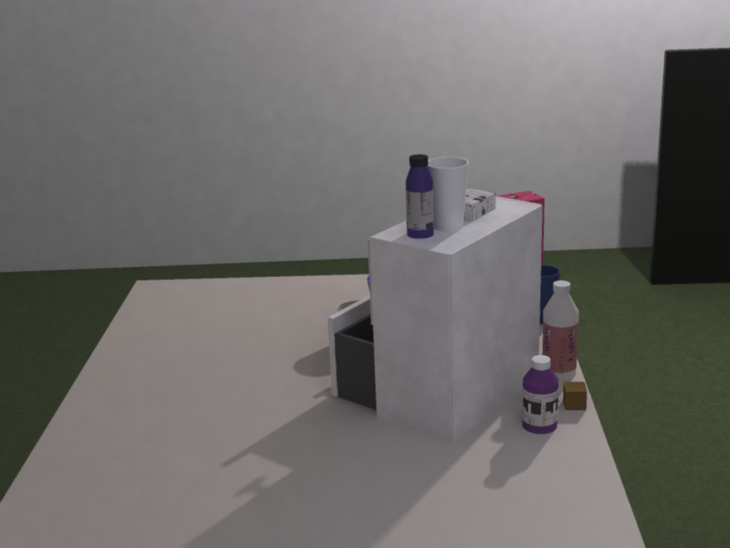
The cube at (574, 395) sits 181 centimetres from the camera.
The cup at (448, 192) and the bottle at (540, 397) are 37 centimetres apart.
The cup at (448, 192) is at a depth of 168 centimetres.
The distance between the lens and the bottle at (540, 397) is 173 centimetres.
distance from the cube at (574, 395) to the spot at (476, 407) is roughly 18 centimetres
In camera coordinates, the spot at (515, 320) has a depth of 183 centimetres.
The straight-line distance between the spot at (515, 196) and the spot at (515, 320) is 45 centimetres.
